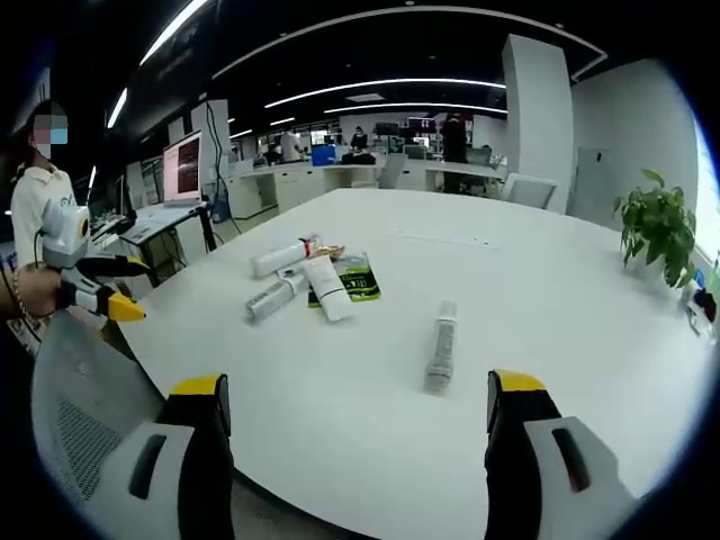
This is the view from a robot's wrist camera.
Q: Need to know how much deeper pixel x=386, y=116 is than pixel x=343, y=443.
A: 497.6 centimetres.
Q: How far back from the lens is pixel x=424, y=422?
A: 19.2 centimetres.
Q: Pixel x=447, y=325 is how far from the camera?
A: 27.0 centimetres.
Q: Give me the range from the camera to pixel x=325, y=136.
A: 520.8 centimetres.
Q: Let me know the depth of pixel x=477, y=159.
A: 330.7 centimetres.
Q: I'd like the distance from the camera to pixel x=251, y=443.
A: 17.4 centimetres.
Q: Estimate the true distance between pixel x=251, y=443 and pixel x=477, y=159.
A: 430.5 centimetres.
